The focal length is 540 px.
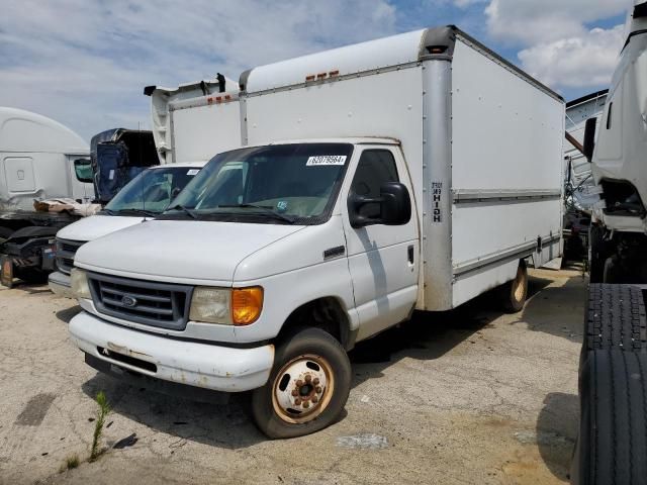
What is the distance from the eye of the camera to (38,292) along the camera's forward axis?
29.7ft

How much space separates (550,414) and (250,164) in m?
3.21

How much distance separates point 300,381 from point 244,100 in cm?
358

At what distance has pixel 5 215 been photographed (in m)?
10.8

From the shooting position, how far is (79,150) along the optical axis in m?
13.1

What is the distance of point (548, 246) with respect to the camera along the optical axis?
8398 mm

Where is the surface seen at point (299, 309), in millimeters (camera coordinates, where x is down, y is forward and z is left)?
(483, 3898, 171)

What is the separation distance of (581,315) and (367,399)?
4.24 metres

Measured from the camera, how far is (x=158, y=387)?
3621 millimetres

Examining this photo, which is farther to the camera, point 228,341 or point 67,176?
point 67,176

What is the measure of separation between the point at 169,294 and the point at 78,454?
50.0 inches

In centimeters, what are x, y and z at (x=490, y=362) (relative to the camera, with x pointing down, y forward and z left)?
(119, 539, -166)

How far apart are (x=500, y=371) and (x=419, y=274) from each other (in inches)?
48.4

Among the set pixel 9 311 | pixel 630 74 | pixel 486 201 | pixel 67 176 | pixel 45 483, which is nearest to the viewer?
pixel 45 483

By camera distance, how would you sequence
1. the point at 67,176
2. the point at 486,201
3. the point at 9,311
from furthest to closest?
1. the point at 67,176
2. the point at 9,311
3. the point at 486,201

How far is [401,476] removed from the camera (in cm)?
334

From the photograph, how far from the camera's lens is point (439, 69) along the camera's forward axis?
4.75 m

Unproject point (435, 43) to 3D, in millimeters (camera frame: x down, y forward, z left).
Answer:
(-1739, 4750, -978)

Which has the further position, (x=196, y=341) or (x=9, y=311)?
(x=9, y=311)

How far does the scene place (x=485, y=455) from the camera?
3574 millimetres

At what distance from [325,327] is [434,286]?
1285 millimetres

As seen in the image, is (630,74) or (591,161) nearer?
(630,74)

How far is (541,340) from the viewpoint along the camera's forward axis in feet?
20.2
